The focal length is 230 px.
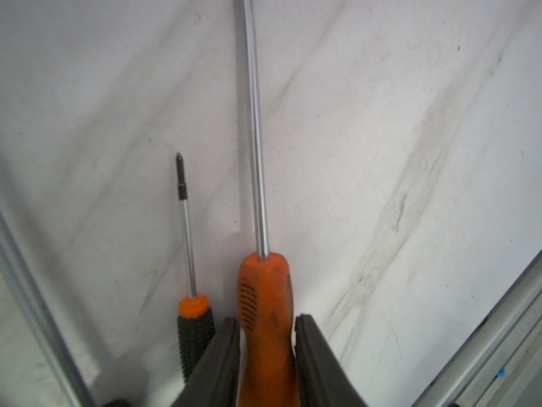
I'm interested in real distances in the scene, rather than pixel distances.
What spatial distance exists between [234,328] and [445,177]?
14.8 cm

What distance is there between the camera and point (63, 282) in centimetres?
7.4

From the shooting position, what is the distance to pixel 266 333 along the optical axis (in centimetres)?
8.1

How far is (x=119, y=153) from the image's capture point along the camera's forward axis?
0.247 ft

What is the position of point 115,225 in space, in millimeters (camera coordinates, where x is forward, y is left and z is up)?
(78, 54, -7)

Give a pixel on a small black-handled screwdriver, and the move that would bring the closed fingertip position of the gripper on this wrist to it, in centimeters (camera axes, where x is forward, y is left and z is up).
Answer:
[193,331], offset (-1.3, 2.7, 0.6)

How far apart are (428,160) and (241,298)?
0.420 feet

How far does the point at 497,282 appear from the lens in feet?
0.62

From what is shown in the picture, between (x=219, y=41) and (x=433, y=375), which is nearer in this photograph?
(x=219, y=41)

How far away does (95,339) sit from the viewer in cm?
8.0

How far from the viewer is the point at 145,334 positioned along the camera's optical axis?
0.284ft

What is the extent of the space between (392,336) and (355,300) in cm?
4.4

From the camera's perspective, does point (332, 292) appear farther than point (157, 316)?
Yes

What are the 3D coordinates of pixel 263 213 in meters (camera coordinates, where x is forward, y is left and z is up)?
(0.098, 0.003, -0.004)

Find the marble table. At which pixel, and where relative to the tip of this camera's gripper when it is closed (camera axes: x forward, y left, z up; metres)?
(402, 141), offset (0.029, -0.073, 0.081)

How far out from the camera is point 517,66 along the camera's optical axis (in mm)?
157

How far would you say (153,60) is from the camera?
0.08 metres

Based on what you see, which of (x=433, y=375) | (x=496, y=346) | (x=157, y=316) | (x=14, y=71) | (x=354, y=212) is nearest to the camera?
(x=14, y=71)
